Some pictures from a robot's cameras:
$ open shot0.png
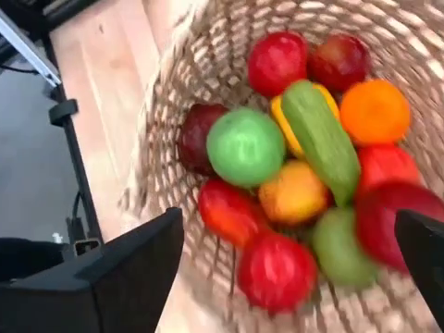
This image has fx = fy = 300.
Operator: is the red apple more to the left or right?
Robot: right
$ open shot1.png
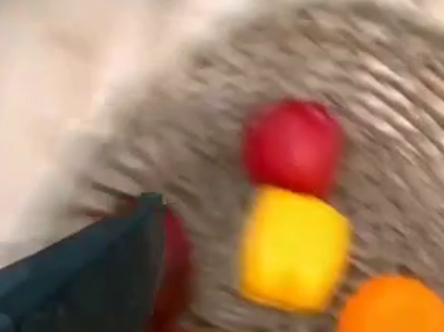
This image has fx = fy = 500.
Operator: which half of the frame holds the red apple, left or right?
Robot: right
